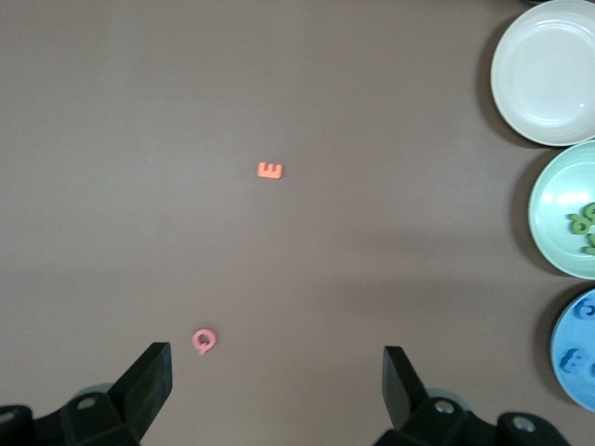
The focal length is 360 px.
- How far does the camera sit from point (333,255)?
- 0.535 m.
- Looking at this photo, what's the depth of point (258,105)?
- 0.521 m.
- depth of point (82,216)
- 0.532 m.
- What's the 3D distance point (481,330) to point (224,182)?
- 0.444 m.
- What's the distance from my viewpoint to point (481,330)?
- 0.542 m.
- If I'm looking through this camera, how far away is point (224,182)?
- 0.528 m.
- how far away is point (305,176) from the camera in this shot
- 0.527 m.
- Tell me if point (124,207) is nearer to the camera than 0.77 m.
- Yes.
